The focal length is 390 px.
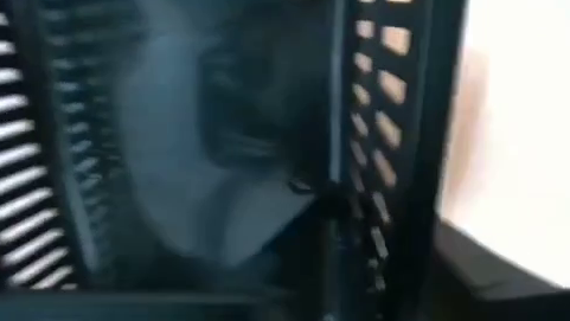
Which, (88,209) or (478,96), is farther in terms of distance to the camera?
(88,209)

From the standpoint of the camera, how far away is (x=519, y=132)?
0.326 feet

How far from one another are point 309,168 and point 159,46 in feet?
0.180

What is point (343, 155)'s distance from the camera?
0.111 m

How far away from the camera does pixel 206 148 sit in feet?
0.394

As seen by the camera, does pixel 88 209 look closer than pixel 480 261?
No

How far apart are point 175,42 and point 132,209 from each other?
0.058m

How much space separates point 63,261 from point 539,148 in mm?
153

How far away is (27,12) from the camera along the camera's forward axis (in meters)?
0.110

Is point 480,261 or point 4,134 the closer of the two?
point 480,261

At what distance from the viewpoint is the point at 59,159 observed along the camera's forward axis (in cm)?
12.6

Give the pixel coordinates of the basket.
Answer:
[178,146]

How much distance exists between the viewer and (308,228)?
82mm

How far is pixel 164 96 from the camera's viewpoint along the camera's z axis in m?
0.116

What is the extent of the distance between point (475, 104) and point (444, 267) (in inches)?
2.06

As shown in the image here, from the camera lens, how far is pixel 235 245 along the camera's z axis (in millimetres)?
132

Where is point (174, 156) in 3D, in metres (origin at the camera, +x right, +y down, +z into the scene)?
(-0.034, -0.001, 0.123)

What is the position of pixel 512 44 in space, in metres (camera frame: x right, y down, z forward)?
(0.058, -0.029, 0.091)
